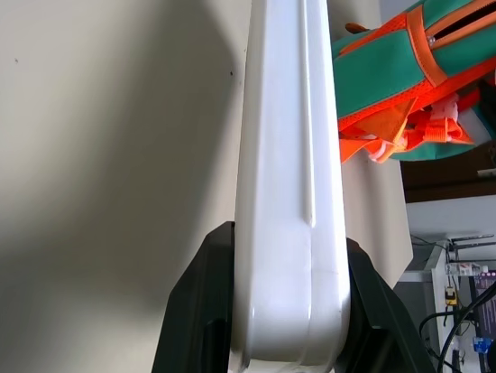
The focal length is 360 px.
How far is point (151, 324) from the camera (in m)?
0.18
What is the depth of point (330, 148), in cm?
10.7
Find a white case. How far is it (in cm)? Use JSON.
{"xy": [292, 275], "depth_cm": 9.0}
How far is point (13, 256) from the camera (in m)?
0.13
